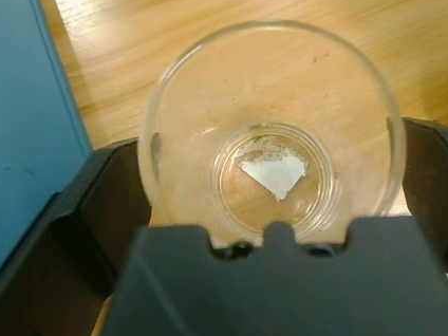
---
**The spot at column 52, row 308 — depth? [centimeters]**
Roughly 7.6cm

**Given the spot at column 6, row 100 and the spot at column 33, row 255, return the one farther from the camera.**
The spot at column 6, row 100

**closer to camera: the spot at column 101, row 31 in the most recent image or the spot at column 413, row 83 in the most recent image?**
The spot at column 413, row 83 in the most recent image

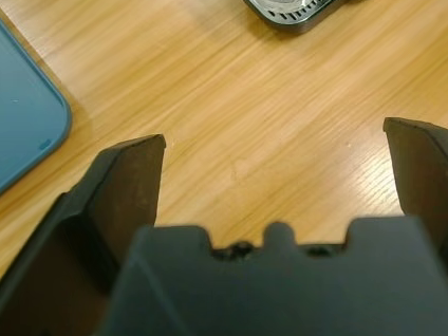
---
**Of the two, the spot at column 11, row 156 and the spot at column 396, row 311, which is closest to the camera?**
The spot at column 396, row 311

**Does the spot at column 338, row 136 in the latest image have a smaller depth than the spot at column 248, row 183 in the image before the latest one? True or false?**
False

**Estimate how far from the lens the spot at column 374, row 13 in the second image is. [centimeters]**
Roughly 28.9cm

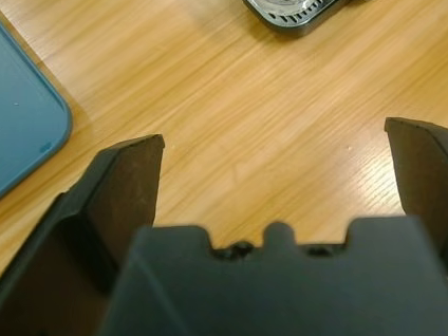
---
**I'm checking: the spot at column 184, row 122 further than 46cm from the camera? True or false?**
False

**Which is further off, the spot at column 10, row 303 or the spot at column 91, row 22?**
The spot at column 91, row 22

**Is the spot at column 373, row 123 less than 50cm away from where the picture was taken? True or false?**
True

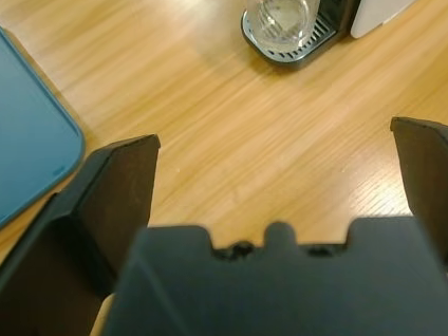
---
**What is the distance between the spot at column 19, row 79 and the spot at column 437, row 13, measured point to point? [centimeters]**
Roughly 46.2cm

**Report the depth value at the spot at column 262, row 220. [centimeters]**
Roughly 28.7cm

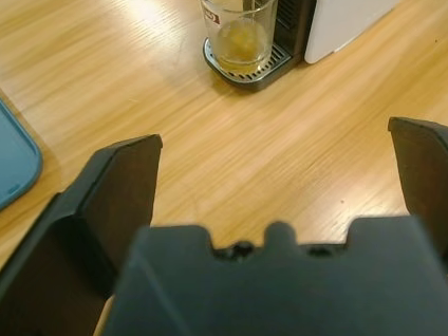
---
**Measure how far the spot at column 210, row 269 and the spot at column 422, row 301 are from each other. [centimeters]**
Roughly 3.2cm

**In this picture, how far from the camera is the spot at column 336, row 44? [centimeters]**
Roughly 35.9cm

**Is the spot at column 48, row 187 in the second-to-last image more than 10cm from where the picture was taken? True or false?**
True

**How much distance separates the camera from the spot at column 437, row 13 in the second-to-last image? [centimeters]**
Roughly 32.1cm

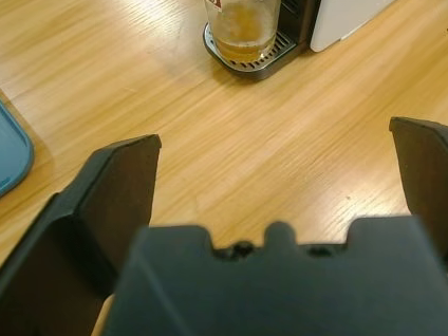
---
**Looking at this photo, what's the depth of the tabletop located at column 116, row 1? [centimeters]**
Roughly 38.2cm

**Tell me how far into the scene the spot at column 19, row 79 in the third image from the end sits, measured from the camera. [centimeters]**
Roughly 35.9cm

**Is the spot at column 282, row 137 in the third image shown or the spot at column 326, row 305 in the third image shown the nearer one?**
The spot at column 326, row 305 in the third image shown

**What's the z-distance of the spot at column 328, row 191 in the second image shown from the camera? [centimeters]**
Roughly 26.3cm

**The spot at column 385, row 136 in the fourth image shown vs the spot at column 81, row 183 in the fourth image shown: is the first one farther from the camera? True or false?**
True

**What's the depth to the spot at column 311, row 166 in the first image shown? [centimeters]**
Roughly 15.7cm

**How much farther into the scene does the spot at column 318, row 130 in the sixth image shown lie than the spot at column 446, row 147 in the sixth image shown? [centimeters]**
Roughly 23.1cm

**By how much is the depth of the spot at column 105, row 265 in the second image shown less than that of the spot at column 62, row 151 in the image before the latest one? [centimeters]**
24.8cm

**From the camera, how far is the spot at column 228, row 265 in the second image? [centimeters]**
Roughly 5.3cm

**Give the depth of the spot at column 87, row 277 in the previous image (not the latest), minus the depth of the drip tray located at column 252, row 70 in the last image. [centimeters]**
-22.4cm

